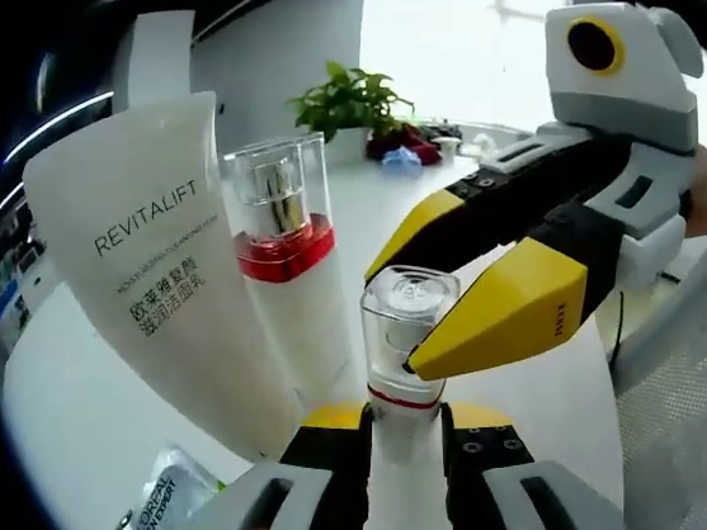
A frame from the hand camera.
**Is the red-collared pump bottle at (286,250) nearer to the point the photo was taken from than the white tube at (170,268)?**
no

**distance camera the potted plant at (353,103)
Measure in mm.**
696

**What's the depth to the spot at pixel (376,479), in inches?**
4.8

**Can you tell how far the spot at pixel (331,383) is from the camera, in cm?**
13.5

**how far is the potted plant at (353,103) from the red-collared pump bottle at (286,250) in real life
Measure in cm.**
76.5

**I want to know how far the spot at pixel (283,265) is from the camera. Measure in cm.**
9.4

